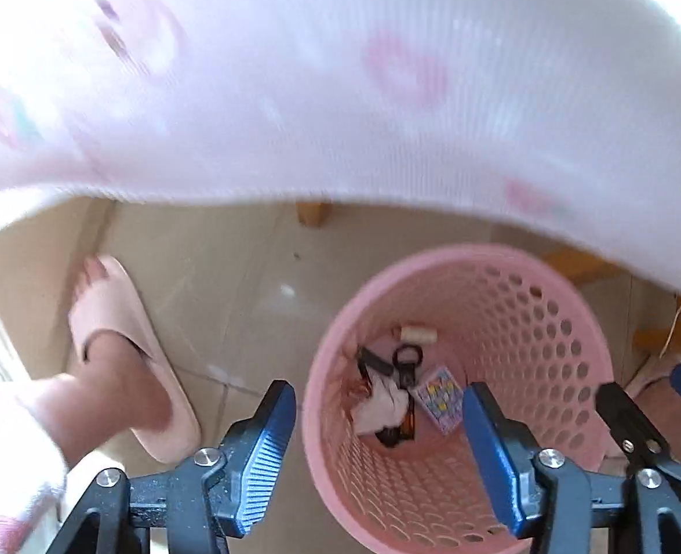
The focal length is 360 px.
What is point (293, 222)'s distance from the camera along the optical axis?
456 millimetres

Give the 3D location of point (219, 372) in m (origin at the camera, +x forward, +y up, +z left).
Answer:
(0.414, -0.116, 0.152)

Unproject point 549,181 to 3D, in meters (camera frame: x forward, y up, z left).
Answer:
(0.065, 0.021, -0.044)

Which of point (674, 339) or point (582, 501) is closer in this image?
point (582, 501)

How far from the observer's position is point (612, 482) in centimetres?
5.5

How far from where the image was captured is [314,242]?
45.3 centimetres

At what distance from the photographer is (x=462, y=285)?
287 millimetres

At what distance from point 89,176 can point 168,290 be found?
352 mm

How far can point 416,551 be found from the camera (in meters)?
0.190

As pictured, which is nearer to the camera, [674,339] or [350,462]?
[350,462]

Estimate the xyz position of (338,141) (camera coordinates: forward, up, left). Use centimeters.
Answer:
(7.7, 3.1, 0.1)

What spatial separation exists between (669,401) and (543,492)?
1.842 feet

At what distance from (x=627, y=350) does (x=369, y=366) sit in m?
0.464

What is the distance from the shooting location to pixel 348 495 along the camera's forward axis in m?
0.212

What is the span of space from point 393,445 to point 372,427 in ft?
0.131

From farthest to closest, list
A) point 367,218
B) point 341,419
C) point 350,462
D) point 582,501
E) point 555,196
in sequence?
point 367,218 > point 341,419 > point 350,462 > point 555,196 > point 582,501

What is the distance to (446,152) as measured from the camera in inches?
2.76

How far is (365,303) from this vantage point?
0.220 meters

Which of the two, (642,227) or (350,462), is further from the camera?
(350,462)

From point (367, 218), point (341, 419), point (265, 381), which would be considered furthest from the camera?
point (367, 218)

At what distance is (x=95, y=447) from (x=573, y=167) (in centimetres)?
38.4

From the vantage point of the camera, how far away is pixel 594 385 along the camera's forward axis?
9.15 inches
